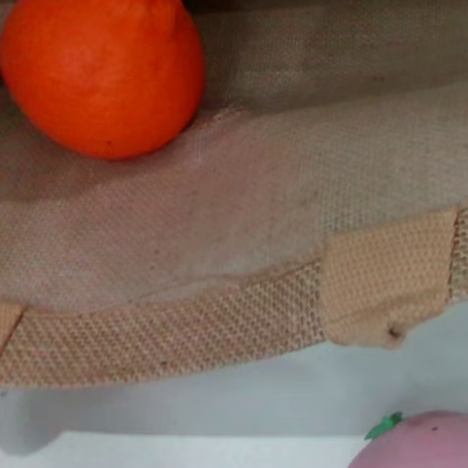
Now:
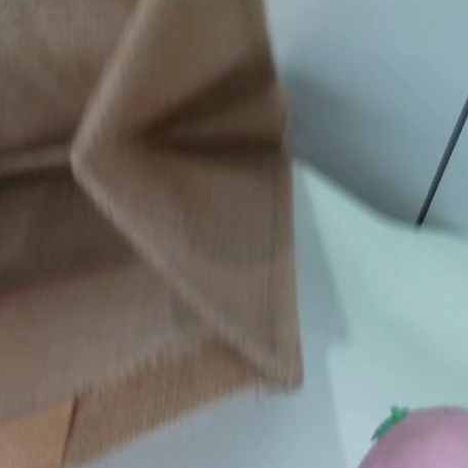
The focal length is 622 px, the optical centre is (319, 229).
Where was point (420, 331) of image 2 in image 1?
out of view
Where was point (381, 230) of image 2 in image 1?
out of view
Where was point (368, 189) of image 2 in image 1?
out of view
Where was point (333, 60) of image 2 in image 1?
out of view
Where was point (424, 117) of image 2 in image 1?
out of view
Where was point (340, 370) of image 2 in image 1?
out of view
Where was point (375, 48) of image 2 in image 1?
out of view
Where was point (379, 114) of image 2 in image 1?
out of view
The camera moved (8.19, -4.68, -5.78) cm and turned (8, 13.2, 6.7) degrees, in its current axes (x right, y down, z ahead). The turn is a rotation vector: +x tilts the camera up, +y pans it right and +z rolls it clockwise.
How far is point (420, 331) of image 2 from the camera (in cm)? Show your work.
Match in image 1: out of view, so can't triangulate
Depth by eye ≈ 36.6 cm
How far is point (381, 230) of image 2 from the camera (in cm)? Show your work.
Match in image 1: out of view, so can't triangulate
Depth by eye ≈ 40.3 cm
